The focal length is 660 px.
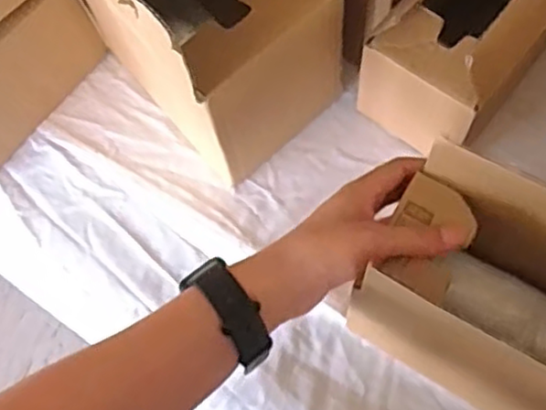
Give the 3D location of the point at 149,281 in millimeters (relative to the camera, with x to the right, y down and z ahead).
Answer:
(-100, 60, 553)

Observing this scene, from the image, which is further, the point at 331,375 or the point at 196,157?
the point at 196,157

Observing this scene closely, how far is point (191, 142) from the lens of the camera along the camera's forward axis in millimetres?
573

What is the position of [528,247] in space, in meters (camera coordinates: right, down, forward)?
(0.174, 0.027, 0.468)

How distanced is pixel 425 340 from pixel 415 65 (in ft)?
0.627

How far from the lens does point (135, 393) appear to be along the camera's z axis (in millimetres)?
368

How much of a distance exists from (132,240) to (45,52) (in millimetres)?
175

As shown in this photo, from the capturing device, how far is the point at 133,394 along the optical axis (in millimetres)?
367

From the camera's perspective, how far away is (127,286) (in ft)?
1.815

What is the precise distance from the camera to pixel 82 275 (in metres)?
0.566

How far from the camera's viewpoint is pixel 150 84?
23.33 inches

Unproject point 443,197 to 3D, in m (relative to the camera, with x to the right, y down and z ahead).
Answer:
(0.109, -0.007, 0.435)

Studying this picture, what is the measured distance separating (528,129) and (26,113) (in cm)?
43.8

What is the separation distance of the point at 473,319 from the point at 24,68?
1.309 feet

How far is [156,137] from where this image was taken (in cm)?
59.0

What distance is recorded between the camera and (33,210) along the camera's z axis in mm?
575

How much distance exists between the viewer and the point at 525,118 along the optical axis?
22.74 inches

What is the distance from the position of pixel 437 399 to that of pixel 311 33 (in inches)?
10.98

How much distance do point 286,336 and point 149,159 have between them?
190mm
